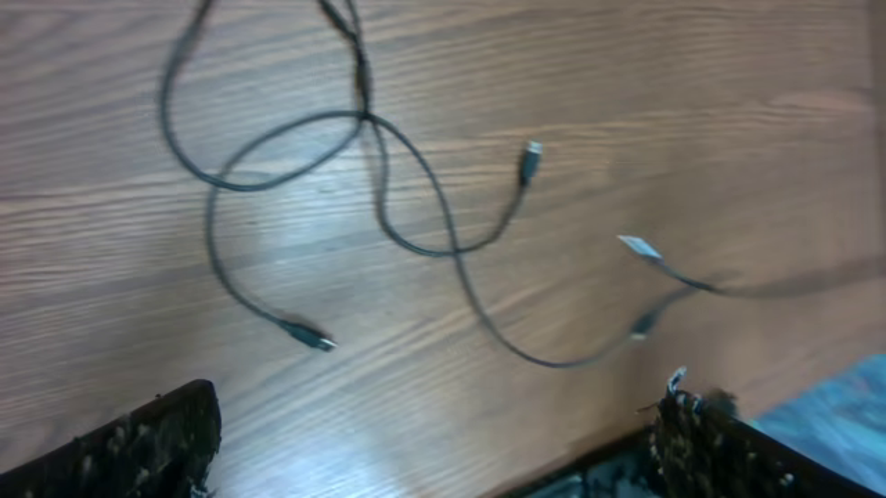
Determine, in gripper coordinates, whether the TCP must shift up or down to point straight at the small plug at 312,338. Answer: You'd move down.
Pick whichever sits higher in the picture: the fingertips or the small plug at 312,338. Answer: In the picture, the small plug at 312,338 appears higher than the fingertips.
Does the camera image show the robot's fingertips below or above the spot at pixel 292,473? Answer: The robot's fingertips appear above the spot at pixel 292,473 in the camera image.
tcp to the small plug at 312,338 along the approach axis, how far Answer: Around 23.9 cm forward.
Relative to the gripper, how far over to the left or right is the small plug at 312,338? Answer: My estimate is 11.3 cm left.
